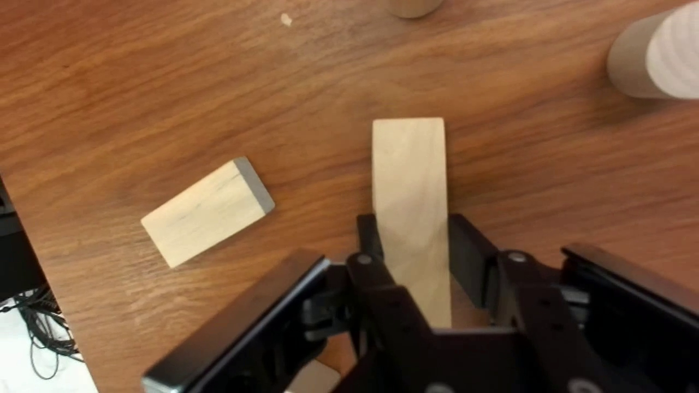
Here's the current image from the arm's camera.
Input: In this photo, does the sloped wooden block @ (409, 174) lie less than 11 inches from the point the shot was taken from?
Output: Yes.
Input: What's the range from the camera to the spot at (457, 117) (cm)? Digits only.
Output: 17.2
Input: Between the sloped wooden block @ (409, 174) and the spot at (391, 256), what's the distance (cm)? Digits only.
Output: 3.5
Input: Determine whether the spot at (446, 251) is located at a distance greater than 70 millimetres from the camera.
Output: Yes.
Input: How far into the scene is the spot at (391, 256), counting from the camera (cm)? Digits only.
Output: 16.7
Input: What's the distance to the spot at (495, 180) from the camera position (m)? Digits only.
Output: 0.174
